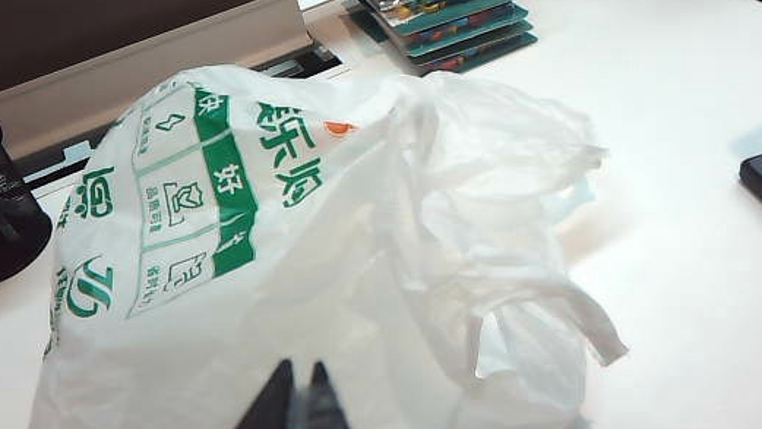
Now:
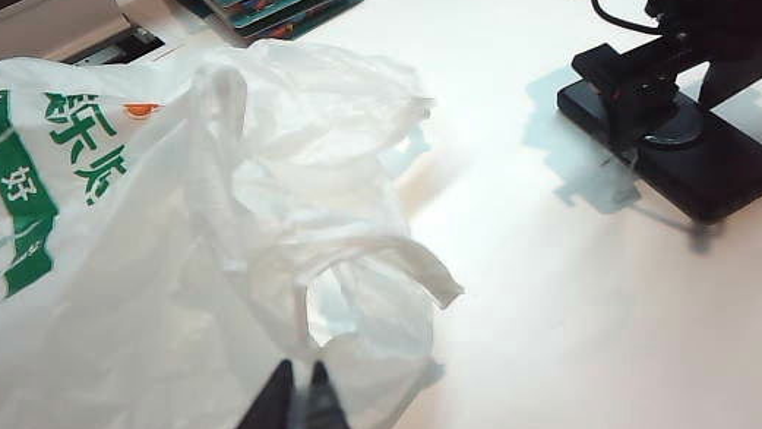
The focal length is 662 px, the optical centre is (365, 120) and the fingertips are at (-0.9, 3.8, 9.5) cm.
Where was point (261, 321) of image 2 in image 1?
[430, 342]
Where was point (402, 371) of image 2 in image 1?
[552, 418]
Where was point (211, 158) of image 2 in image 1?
[403, 184]
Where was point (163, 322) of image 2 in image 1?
[335, 324]
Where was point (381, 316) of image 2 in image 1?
[534, 360]
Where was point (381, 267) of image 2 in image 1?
[542, 312]
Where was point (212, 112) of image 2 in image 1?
[409, 141]
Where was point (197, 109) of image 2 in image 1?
[395, 137]
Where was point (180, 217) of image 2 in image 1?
[363, 231]
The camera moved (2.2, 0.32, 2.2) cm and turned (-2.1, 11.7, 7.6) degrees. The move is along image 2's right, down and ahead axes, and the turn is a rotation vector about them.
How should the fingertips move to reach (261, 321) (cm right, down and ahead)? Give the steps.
Match in image 1: (430, 342)
Lens distortion: small
With the camera's turn undone = (430, 342) rotated by (2.1, -11.7, -7.6) degrees = (322, 313)
Disparity in x = 322 - 261 = 61 px
Pixels from centre = 322 - 365 = -43 px
Depth = (focal length * move right - pixels from centre * move ahead) / disparity = (662 * 2.2 - (-43) * 2.2) / 61 = (1456.4 - (-94.6)) / 61 = 1551 / 61 = 25.4 cm
Right of the camera = (x - centre x) * depth / focal length = (261 - 365) * 25.4 / 662 = -4.0 cm
Down from the camera = (y - centre y) * depth / focal length = (321 - 120) * 25.4 / 662 = 7.7 cm
Offset = (right, down, depth) - fingertips = (-4.0, 7.7, 25.4) - (-0.9, 3.8, 9.5) = (-3.1, 3.9, 15.9) cm
Between the fingers? no
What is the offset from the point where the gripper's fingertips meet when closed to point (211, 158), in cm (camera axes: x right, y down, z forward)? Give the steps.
Match in image 1: (403, 184)
Lens distortion: small
With the camera's turn undone = (403, 184) rotated by (2.1, -11.7, -7.6) degrees = (274, 163)
Disparity in x = 274 - 211 = 63 px
Pixels from centre = 274 - 365 = -91 px
Depth = (focal length * move right - pixels from centre * move ahead) / disparity = (662 * 2.2 - (-91) * 2.2) / 63 = (1456.4 - (-200.2)) / 63 = 1656.6 / 63 = 26.3 cm
Right of the camera = (x - centre x) * depth / focal length = (211 - 365) * 26.3 / 662 = -6.1 cm
Down from the camera = (y - centre y) * depth / focal length = (158 - 120) * 26.3 / 662 = 1.5 cm
Offset = (right, down, depth) - fingertips = (-6.1, 1.5, 26.3) - (-0.9, 3.8, 9.5) = (-5.2, -2.3, 16.8) cm
Between the fingers? no
